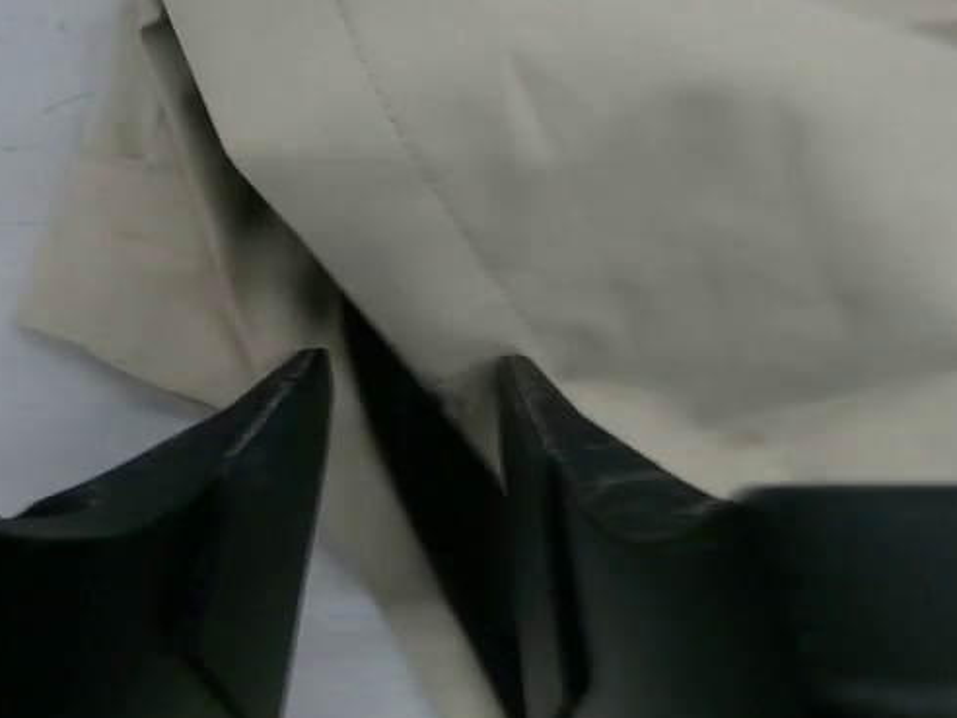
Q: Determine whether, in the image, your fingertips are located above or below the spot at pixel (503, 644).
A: Above.
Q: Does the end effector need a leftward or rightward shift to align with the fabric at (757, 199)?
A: Right.
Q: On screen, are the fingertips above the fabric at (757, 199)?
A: No.
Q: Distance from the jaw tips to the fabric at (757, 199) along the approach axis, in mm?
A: 26mm.
